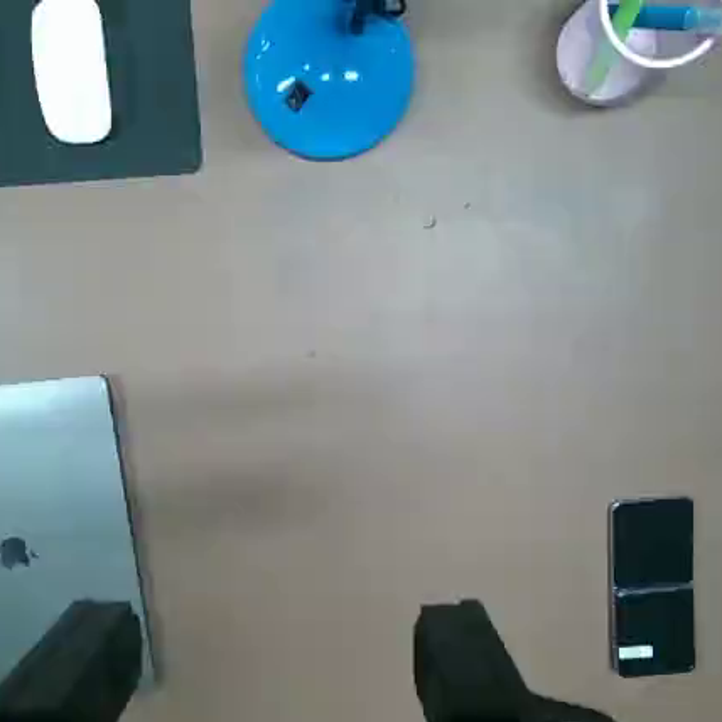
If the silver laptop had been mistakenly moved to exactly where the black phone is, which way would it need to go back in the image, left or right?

left

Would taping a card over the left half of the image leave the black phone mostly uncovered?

yes

